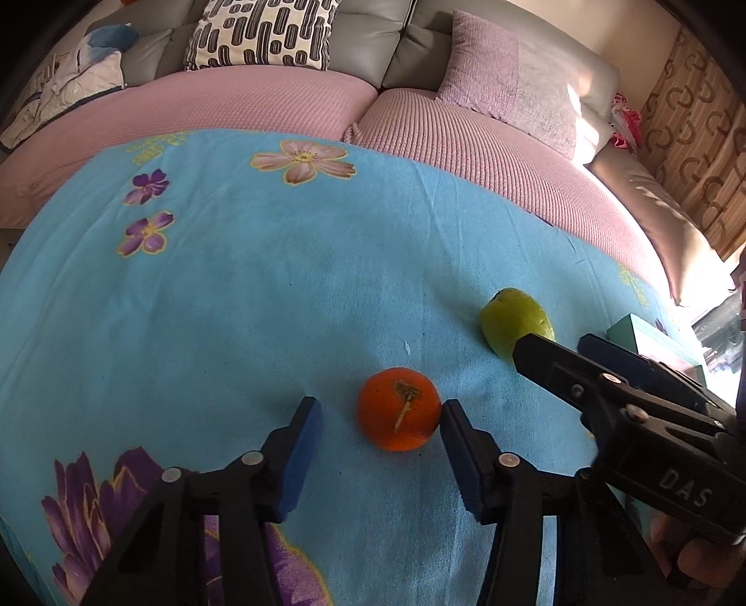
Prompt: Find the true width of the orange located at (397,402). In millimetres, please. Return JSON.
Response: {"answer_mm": 34}

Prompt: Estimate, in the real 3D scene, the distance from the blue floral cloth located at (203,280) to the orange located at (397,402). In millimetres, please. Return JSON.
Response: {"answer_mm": 119}

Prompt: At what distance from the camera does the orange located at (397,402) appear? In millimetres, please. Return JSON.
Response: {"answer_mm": 108}

